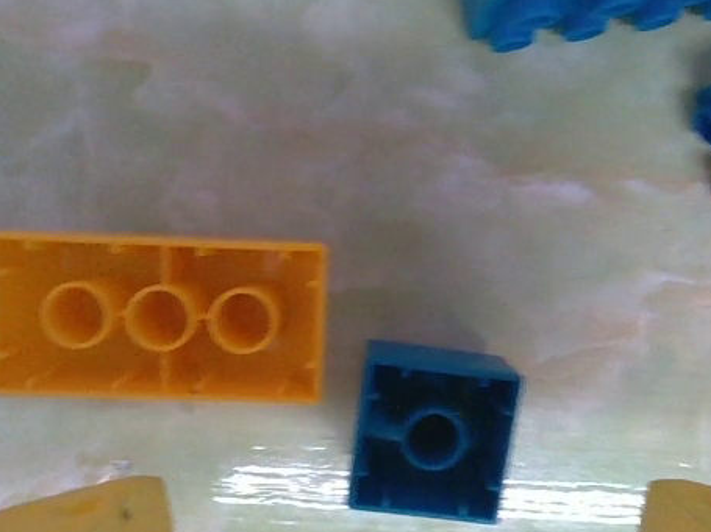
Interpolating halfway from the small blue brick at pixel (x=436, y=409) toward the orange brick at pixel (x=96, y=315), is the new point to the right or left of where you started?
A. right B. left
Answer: B.
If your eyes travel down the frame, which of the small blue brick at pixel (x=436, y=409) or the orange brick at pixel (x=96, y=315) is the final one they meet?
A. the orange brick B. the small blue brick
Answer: B.
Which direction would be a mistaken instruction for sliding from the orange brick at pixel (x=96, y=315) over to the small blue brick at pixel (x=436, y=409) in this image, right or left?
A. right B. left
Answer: B.
